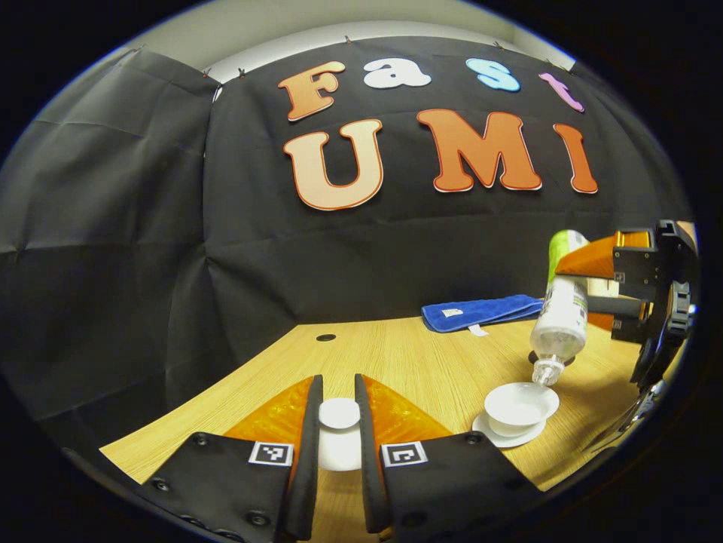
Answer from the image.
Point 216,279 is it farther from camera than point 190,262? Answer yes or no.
Yes.
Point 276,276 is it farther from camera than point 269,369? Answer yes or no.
Yes.
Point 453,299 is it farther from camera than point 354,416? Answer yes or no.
Yes.
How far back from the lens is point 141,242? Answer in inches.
16.1 inches.
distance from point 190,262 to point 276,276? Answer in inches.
10.8 inches.
